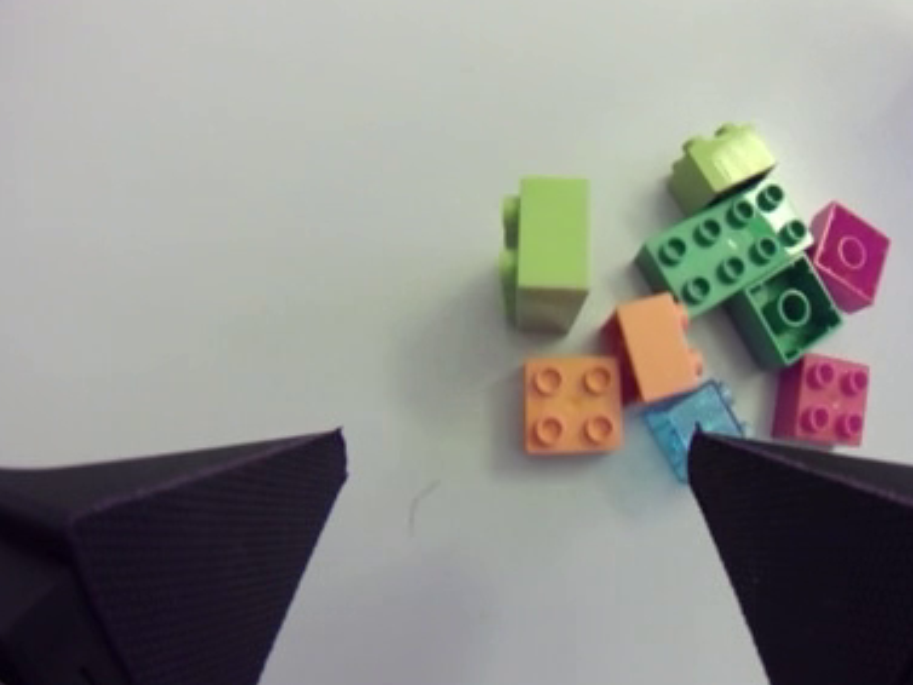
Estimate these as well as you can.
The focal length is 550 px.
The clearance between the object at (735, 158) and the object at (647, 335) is 4.1 cm.
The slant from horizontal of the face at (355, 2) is 0 degrees.
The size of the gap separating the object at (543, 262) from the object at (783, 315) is 6.2 cm.
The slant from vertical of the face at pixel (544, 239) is 88 degrees.
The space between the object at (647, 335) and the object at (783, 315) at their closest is 2.6 cm.
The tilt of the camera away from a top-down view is 11 degrees.
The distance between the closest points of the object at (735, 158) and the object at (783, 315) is 3.2 cm.
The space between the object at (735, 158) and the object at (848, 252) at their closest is 2.8 cm.
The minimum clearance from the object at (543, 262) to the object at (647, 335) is 1.3 cm.
